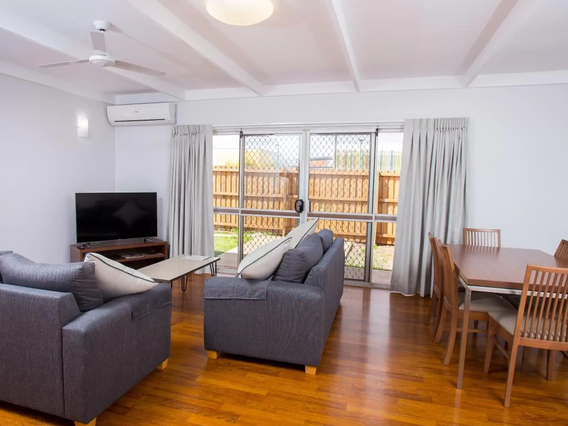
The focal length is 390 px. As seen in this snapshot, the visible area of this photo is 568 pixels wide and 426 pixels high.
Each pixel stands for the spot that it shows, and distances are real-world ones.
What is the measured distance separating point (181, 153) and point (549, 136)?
4.40 metres

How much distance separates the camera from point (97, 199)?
16.0 feet

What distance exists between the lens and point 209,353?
9.59ft

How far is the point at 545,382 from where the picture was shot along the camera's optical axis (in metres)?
2.80

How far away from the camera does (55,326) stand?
190 cm

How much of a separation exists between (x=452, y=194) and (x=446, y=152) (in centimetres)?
49

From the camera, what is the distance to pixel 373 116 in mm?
4883

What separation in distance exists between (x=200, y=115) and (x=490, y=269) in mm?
4059

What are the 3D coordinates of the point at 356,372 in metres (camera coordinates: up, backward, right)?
(-1.13, -2.81, 0.51)

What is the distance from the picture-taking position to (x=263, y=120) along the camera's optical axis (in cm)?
520

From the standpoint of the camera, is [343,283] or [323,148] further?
[323,148]

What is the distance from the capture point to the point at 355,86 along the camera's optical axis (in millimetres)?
4703

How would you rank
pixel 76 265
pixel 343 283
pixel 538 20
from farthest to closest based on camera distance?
pixel 343 283
pixel 538 20
pixel 76 265

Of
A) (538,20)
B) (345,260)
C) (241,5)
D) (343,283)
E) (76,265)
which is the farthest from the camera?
(345,260)

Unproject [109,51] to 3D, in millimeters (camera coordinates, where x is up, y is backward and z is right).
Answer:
(1537, -3663, -1665)

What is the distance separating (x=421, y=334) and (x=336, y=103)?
2883 millimetres

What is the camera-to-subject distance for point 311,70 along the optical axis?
440 centimetres

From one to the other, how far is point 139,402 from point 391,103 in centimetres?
412

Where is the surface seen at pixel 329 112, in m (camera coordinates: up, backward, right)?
(1.26, -5.00, 0.56)

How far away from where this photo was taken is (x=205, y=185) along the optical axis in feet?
17.7

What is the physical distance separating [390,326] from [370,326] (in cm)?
19

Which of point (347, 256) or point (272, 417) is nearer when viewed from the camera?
point (272, 417)

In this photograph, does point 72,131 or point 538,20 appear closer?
point 538,20
